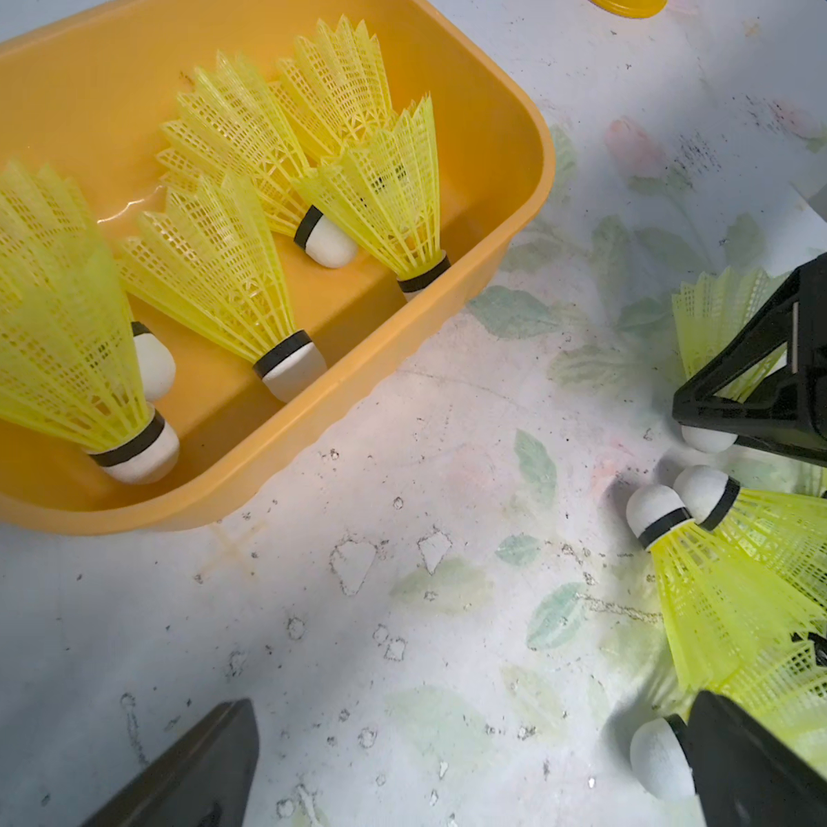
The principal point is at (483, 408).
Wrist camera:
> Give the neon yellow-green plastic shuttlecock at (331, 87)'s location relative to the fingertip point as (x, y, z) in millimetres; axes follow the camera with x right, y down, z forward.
[-63, -200, 114]
